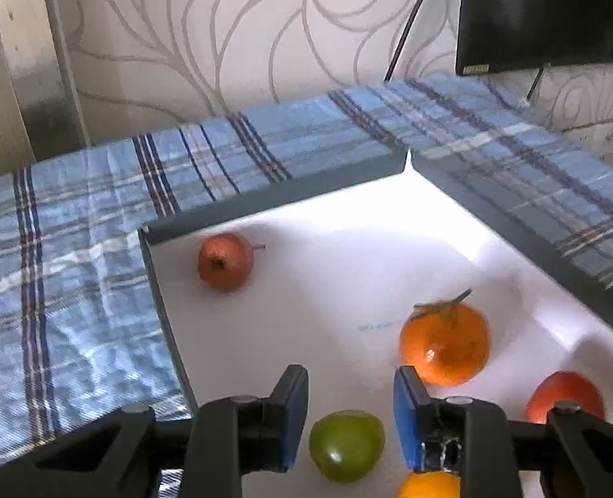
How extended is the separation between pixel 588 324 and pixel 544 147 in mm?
234

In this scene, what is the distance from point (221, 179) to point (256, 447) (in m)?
0.295

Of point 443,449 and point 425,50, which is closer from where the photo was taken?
point 443,449

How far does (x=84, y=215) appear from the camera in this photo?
0.343 meters

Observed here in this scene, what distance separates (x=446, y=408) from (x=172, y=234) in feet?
0.649

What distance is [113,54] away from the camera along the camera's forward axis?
1.589ft

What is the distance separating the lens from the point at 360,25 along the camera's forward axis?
1.900 feet

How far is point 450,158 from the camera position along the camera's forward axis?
14.86 inches

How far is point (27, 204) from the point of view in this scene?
0.343m

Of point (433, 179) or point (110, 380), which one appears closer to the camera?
point (110, 380)

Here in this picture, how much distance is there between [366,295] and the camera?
0.259m

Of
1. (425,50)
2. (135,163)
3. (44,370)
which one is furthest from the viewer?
(425,50)

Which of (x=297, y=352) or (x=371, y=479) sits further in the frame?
(x=297, y=352)

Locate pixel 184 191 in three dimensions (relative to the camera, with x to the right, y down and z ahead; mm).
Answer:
(-93, -44, 365)

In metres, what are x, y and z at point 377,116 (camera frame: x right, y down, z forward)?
(0.064, -0.122, 0.436)

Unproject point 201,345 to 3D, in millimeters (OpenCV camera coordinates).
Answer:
(-53, 47, 238)

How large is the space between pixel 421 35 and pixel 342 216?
439 millimetres

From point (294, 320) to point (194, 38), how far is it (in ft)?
1.312

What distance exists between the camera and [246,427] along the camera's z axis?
0.102 metres

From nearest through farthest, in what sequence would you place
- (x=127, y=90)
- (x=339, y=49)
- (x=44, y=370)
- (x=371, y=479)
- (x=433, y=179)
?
(x=371, y=479) < (x=44, y=370) < (x=433, y=179) < (x=127, y=90) < (x=339, y=49)

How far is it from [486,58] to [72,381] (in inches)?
23.29

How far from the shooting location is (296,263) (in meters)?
0.282

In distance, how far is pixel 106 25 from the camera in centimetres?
46.2
